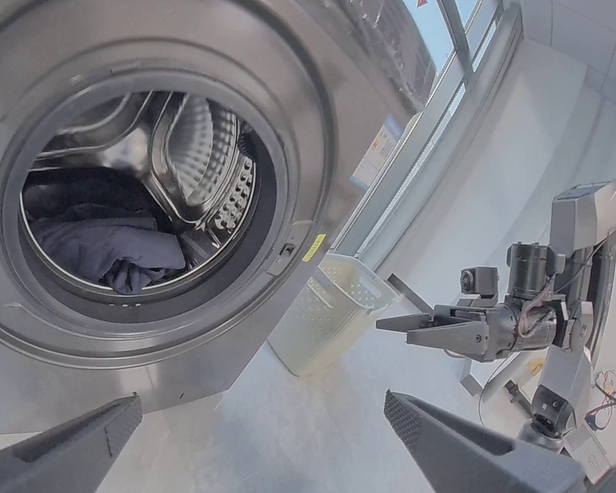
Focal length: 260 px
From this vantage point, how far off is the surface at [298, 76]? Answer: Looks like 231 millimetres.
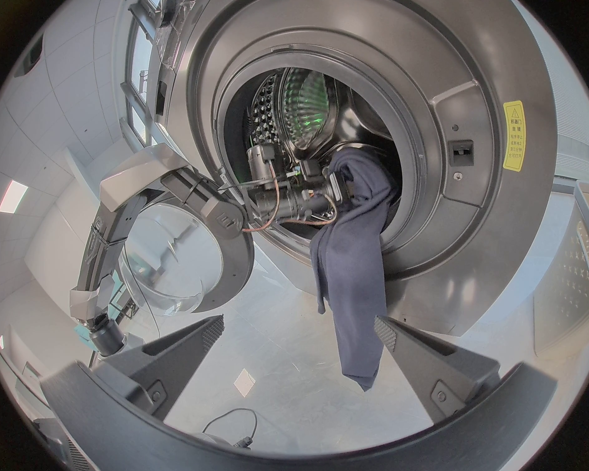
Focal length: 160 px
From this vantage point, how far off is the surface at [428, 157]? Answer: Looks like 107 millimetres.
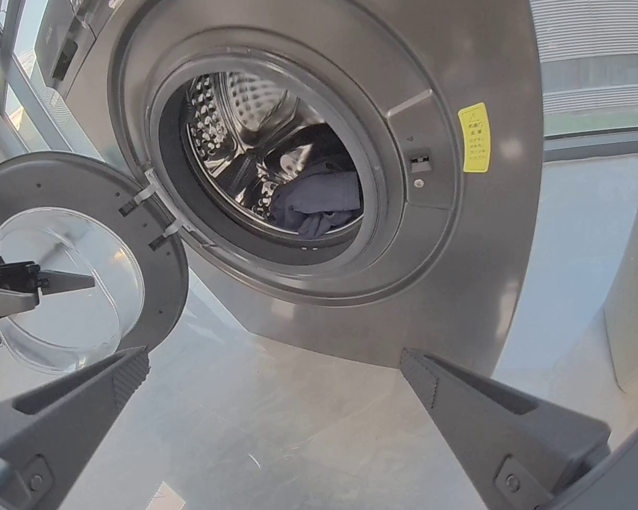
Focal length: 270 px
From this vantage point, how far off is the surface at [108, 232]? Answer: Looks like 342 millimetres.
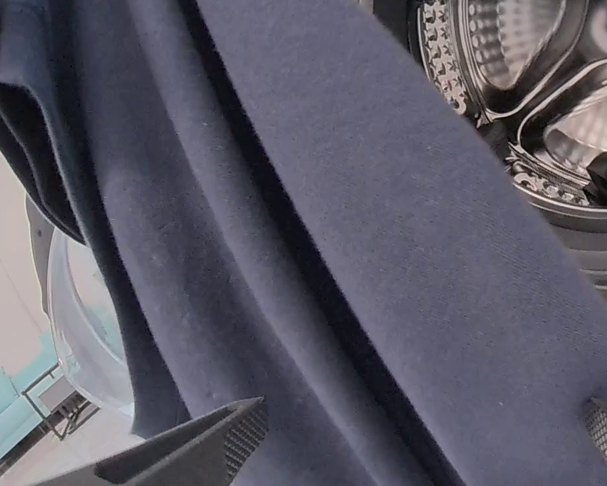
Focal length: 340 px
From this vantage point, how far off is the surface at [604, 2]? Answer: Looks like 237 millimetres.
